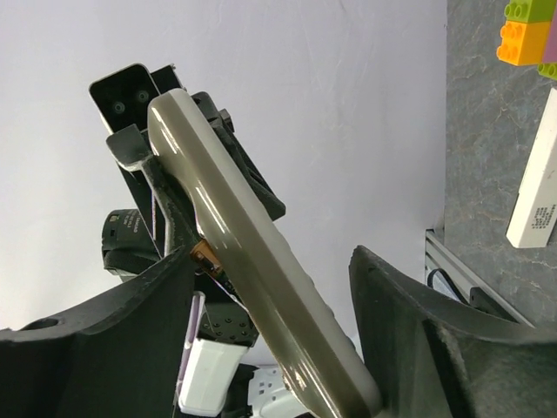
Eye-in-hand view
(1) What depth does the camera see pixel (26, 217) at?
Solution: 75 centimetres
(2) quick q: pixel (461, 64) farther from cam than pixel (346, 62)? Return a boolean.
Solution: false
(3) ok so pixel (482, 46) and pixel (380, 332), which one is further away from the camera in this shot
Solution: pixel (482, 46)
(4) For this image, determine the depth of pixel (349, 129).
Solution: 68 centimetres
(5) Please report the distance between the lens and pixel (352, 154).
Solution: 69 centimetres
